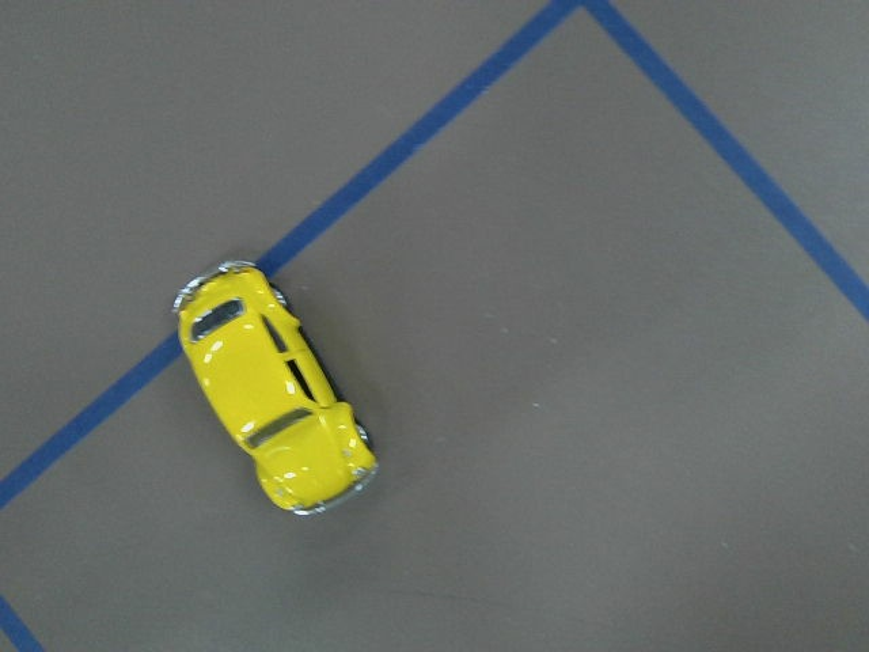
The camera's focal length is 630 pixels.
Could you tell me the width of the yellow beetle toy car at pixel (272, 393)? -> 4.4 centimeters
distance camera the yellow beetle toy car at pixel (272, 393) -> 23.8 centimeters
